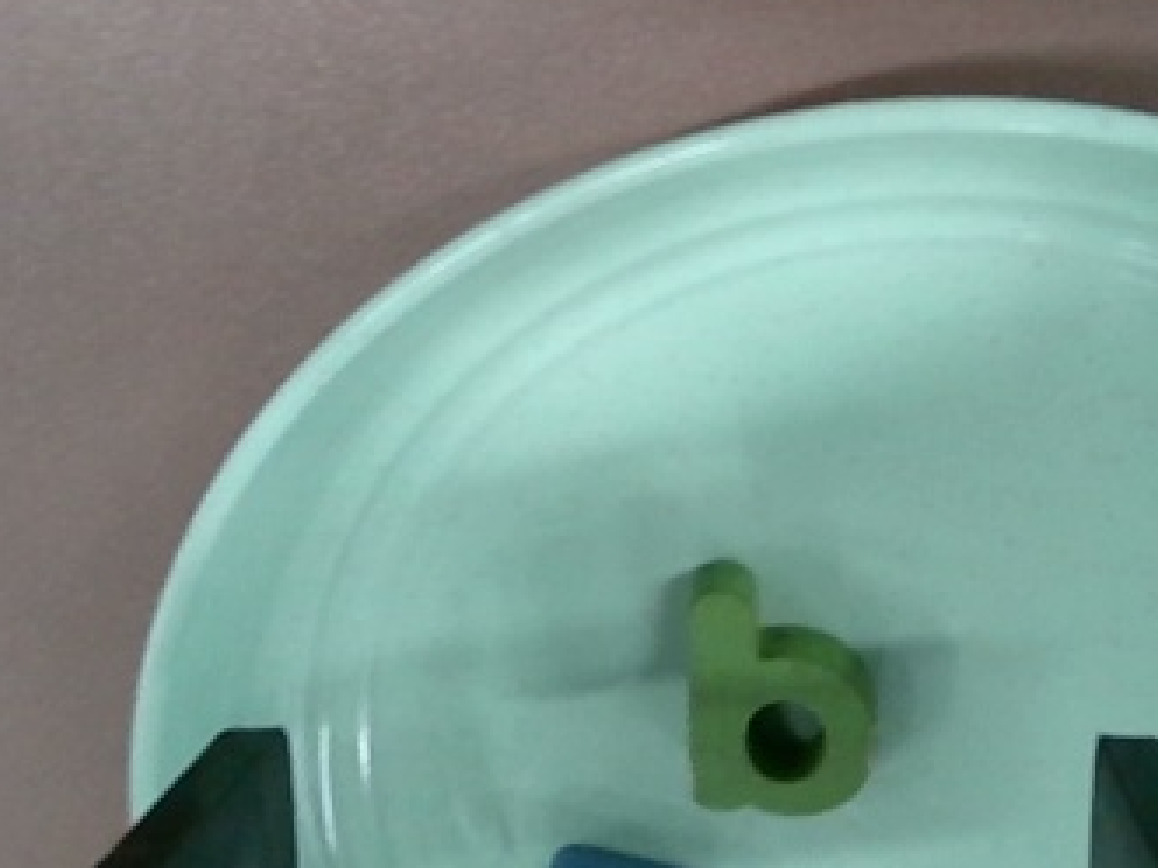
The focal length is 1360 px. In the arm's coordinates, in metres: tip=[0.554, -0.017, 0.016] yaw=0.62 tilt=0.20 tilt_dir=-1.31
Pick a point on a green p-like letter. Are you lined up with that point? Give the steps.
Green p-like letter: at (778, 694)
Spot straight below the gripper: (702, 759)
Offset right in the image ≈ 0.010 m
Offset up in the image ≈ 0.009 m
Image right, in the arm's axes = (cos(yaw), sin(yaw)) = (cos(0.62), sin(0.62)) = (0.814, 0.581)
Image up, in the arm's axes = (-sin(yaw), cos(yaw)) = (-0.581, 0.814)
Move = offset right × image right + offset up × image up = 0.010 × (0.814, 0.581) + 0.009 × (-0.581, 0.814) = (0.003, 0.013) m
New position = tip + move = (0.554, -0.017) + (0.003, 0.013) = (0.557, -0.004) m
Length of the move = √(0.003² + 0.013²) = 0.013 m
Lined up (within 0.02 m)? 0.013 < 0.02, so yes
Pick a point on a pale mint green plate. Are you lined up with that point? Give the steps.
Pale mint green plate: at (1128, 421)
Spot straight below the gripper: (702, 759)
Offset right in the image ≈ 0.053 m
Offset up in the image ≈ 0.043 m
Image right, in the arm's axes = (cos(yaw), sin(yaw)) = (cos(0.62), sin(0.62)) = (0.814, 0.581)
Image up, in the arm's axes = (-sin(yaw), cos(yaw)) = (-0.581, 0.814)
Move = offset right × image right + offset up × image up = 0.053 × (0.814, 0.581) + 0.043 × (-0.581, 0.814) = (0.018, 0.066) m
New position = tip + move = (0.554, -0.017) + (0.018, 0.066) = (0.572, 0.049) m
Length of the move = √(0.018² + 0.066²) = 0.068 m
Lined up (within 0.02 m)? 0.068 ≥ 0.02, so no
